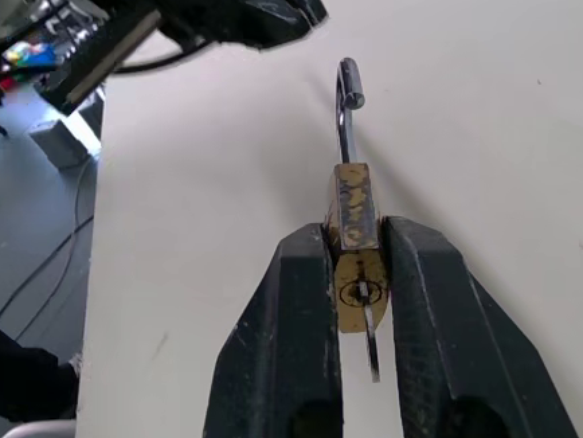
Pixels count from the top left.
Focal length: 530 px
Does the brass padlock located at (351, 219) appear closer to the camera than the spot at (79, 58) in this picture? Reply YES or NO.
YES
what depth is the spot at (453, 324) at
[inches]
2.6 in
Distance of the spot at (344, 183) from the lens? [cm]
10.3 cm
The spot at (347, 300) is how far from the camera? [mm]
96 mm
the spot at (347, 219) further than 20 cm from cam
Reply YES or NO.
NO
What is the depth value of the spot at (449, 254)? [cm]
7.9 cm
